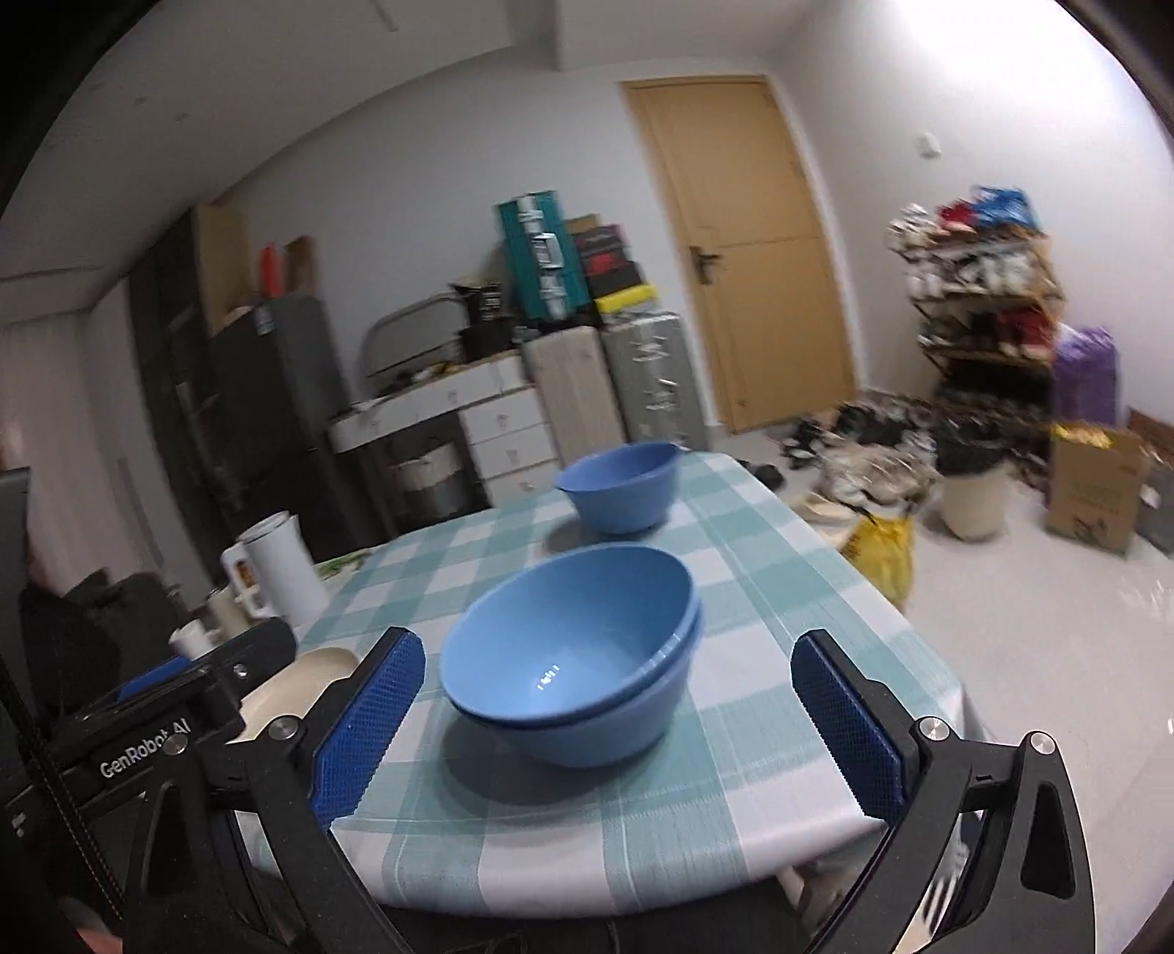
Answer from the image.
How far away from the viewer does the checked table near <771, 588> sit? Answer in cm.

38.3 cm

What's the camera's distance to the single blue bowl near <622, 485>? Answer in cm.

49.3 cm

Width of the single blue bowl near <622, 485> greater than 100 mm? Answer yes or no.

yes

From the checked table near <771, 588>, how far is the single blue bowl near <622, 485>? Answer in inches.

7.7 in

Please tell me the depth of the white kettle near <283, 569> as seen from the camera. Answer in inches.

28.3 in

